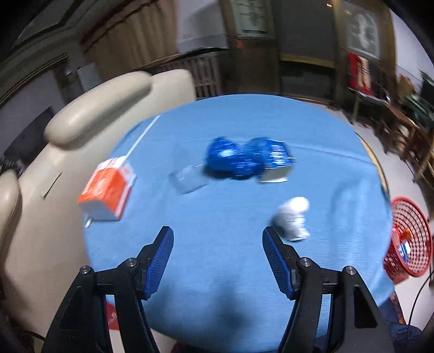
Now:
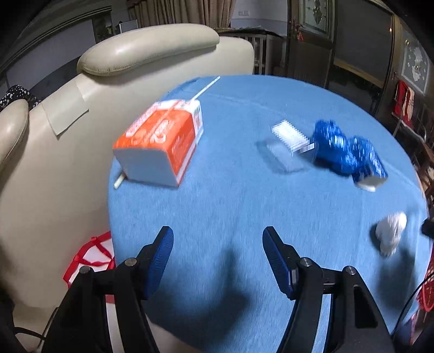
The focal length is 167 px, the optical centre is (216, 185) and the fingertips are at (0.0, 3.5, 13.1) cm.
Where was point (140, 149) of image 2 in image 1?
[90, 201]
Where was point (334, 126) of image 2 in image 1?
[221, 141]
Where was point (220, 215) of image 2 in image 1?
[143, 232]
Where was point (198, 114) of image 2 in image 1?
[125, 166]
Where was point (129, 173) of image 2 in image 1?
[92, 216]
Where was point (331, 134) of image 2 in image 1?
[218, 149]
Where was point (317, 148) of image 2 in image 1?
[210, 165]
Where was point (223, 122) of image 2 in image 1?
[151, 163]
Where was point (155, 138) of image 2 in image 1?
[96, 192]
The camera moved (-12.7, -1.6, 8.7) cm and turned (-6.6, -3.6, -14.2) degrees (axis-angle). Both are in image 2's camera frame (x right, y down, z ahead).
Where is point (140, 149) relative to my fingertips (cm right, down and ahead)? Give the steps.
Match in image 1: (90, 201)
Lens distortion: too large to triangulate
Estimated depth ≈ 16.1 cm
Right of the camera ≈ -8.0 cm
Down from the camera ≈ -3.8 cm
Offset = (right, down, depth) − fingertips = (-8.0, -3.8, 16.1) − (0.0, 3.5, 13.1) = (-8.0, -7.3, 3.0) cm
If I closed now, would that point be between the fingertips? no
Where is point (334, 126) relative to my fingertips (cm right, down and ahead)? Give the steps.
Match in image 1: (221, 141)
Lens distortion: too large to triangulate
Estimated depth ≈ 20.4 cm
Right of the camera ≈ 18.9 cm
Down from the camera ≈ -9.5 cm
Offset = (right, down, depth) − fingertips = (18.9, -9.5, 20.4) − (0.0, 3.5, 13.1) = (18.9, -13.0, 7.3) cm
If I closed now, would that point be between the fingertips? no
